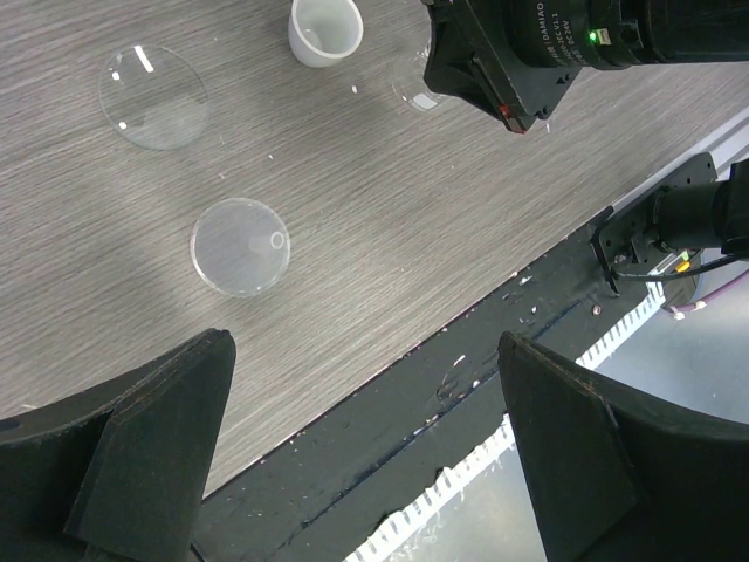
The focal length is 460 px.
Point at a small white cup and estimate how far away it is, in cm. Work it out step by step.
Pixel: (325, 28)
Endpoints: (288, 33), (362, 33)
Size in the image = 362 - 288 = 74 px
Actual size ≈ 4.6 cm
Depth = focal length * actual size / size in the image = 460 * 4.6 / 74 = 28.6 cm
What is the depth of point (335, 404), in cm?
33.4
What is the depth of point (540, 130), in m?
0.402
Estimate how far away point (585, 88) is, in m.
0.425
